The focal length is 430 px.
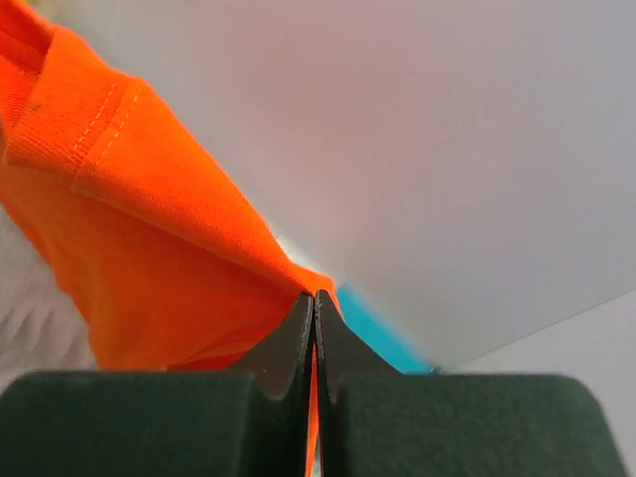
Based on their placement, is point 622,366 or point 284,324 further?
point 622,366

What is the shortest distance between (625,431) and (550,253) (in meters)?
0.23

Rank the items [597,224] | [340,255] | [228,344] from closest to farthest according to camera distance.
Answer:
1. [228,344]
2. [597,224]
3. [340,255]

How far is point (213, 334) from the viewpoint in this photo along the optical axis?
0.495 feet

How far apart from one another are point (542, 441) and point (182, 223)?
0.400ft

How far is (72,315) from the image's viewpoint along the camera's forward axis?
47.0 cm

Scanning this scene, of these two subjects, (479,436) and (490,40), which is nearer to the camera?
(479,436)

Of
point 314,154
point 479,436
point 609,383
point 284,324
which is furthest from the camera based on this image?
point 314,154

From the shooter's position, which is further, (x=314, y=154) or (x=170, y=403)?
(x=314, y=154)

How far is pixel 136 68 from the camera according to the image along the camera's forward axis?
72.3cm

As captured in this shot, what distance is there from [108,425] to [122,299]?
0.14 metres

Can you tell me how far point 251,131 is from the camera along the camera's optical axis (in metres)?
0.68

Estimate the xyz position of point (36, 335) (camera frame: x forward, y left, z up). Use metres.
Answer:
(0.442, 0.294, -0.101)

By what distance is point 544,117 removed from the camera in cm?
49.1

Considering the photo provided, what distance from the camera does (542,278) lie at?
23.60 inches

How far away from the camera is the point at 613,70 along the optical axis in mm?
440

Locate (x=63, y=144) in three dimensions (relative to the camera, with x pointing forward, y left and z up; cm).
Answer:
(13.3, 7.9, 2.9)

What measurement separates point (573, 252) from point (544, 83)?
0.741ft

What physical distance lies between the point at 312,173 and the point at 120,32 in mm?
395

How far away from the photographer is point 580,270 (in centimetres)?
56.8

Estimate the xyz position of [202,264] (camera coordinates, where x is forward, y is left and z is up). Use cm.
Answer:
(14.9, 4.0, -0.9)

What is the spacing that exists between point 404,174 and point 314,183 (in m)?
0.15

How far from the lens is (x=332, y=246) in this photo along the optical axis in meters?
0.73
